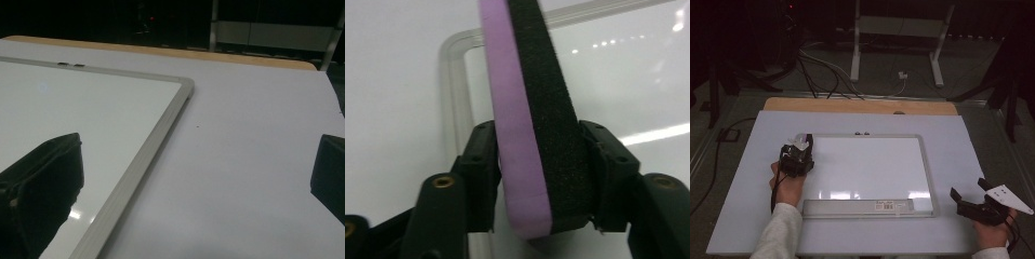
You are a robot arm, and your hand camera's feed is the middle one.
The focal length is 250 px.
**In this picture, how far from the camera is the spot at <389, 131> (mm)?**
164 millimeters.

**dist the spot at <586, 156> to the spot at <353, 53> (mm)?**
210 millimeters.

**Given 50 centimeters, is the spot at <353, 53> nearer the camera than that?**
Yep.

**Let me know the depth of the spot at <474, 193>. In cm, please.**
7.6 centimeters.

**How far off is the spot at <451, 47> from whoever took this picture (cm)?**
17.6 centimeters.

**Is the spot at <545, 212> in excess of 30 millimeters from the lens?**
Yep.

